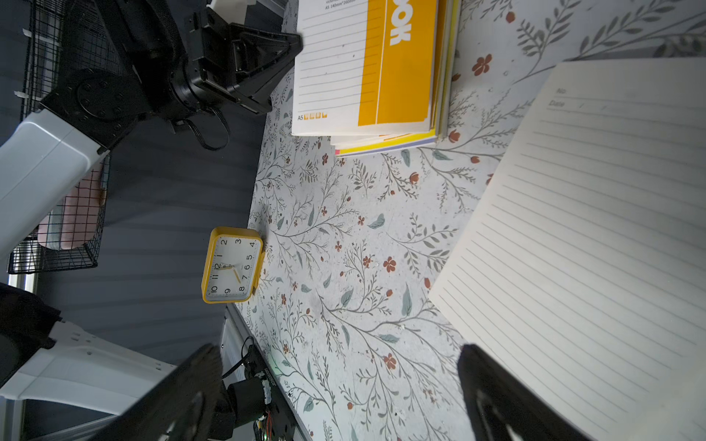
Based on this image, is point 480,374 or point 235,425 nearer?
point 480,374

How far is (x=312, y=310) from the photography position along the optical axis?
0.384 meters

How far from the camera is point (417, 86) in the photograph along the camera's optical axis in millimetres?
197

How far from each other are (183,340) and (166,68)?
2.075ft

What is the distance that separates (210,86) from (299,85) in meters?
0.093

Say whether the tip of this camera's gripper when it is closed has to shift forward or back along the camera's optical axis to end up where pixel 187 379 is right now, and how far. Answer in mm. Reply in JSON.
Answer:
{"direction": "back", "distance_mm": 19}

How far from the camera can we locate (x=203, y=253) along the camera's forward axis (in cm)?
63.1

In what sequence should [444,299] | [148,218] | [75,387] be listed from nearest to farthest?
[444,299], [75,387], [148,218]

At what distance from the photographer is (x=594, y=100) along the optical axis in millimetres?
166

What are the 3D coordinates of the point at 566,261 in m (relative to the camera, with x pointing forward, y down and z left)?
(0.168, 0.029, -0.154)

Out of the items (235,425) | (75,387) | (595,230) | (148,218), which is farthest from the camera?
(148,218)

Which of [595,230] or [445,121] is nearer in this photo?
[595,230]

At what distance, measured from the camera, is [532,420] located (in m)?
0.061

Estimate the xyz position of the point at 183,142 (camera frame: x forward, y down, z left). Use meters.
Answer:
(0.554, -0.153, 0.356)

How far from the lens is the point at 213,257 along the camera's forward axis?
19.40 inches

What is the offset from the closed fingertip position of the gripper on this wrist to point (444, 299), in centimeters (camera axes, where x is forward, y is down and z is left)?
(13.3, 2.2, -9.4)

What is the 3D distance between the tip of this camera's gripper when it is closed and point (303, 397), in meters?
0.359

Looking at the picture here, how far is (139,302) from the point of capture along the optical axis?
0.572m

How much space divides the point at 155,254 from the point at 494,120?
68.5 cm

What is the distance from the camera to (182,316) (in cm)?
63.6

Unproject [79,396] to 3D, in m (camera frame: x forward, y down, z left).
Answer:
(0.265, 0.182, 0.281)

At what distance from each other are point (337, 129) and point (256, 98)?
0.121 metres

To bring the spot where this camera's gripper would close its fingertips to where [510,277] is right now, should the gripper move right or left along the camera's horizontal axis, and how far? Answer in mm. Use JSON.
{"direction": "right", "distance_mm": 130}

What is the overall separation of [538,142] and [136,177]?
67.0 cm

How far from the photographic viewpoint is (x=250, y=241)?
521 millimetres

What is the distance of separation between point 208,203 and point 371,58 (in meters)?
0.544

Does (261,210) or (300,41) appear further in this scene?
(261,210)
